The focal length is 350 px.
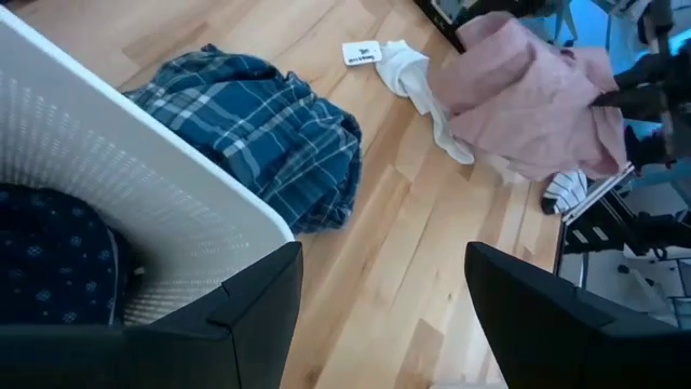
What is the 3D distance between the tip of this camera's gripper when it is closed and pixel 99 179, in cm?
13.0

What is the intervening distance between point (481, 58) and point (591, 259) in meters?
2.296

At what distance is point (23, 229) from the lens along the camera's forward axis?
16.5 cm

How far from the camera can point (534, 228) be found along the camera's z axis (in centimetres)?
60.1

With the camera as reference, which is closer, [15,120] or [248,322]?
[248,322]

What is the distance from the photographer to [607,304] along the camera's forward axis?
6.5 cm

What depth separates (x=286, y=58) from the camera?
15.91 inches

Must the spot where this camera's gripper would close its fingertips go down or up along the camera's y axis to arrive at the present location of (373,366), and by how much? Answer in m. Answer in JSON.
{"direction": "down", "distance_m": 0.161}

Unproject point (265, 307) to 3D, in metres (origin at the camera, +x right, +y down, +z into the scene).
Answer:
(-0.017, 0.023, 0.072)

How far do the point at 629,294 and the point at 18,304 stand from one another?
3.100 meters

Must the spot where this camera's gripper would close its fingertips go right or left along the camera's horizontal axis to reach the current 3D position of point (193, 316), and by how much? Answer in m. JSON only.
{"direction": "left", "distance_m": 0.037}

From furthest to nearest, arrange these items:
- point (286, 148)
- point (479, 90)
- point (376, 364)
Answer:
point (479, 90), point (376, 364), point (286, 148)

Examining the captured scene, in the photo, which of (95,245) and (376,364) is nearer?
(95,245)

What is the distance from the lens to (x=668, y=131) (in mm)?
393

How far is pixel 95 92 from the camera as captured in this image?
10.2 cm

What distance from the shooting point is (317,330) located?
1.137 ft

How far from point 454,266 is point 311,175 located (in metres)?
0.303

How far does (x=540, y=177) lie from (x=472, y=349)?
27.3 centimetres

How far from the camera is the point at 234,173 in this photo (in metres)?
0.202

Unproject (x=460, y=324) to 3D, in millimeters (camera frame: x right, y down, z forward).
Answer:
(145, 165, 453)

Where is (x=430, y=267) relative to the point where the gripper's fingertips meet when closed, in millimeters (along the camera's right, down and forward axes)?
(95, 71, 339)

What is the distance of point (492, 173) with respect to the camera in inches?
22.56

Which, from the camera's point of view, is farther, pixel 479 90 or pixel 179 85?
pixel 479 90

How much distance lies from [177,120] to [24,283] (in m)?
0.110

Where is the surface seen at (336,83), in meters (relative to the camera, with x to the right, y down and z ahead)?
(-0.015, -0.142, 0.437)

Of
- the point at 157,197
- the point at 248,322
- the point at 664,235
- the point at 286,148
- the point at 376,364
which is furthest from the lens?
the point at 664,235

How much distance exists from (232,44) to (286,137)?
0.198 metres
